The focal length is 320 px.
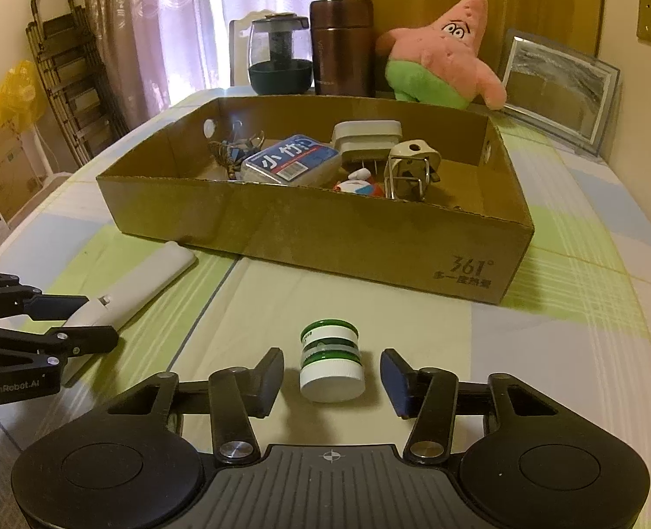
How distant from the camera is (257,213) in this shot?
20.4 centimetres

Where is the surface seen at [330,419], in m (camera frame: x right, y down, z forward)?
(0.002, 0.078, 0.152)

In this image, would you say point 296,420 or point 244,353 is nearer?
point 296,420

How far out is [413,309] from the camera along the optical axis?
0.200 m

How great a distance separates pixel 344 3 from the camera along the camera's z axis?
0.407 metres

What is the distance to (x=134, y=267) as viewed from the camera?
243 mm

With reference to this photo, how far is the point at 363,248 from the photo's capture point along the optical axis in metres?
0.199

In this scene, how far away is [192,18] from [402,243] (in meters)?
1.794

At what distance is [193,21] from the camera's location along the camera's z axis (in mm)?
1233

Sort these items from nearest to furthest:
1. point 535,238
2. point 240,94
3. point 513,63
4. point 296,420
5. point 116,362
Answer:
1. point 296,420
2. point 116,362
3. point 535,238
4. point 513,63
5. point 240,94

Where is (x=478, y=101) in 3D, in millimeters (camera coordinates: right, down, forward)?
(267, -292, 478)

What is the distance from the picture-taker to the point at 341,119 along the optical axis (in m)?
0.357

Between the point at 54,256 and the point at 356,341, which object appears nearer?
the point at 356,341

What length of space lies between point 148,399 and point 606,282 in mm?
324

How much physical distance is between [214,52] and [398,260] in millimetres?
1698

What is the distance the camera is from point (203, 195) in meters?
0.206

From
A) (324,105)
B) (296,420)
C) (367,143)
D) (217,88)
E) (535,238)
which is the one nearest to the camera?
(296,420)

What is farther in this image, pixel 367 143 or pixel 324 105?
pixel 324 105

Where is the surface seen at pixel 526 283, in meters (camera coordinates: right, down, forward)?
(0.151, 0.013, 0.210)

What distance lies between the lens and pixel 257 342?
0.617 feet

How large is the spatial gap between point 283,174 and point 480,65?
1.303ft

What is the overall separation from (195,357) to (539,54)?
65.3cm

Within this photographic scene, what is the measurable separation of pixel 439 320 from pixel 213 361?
0.140 metres
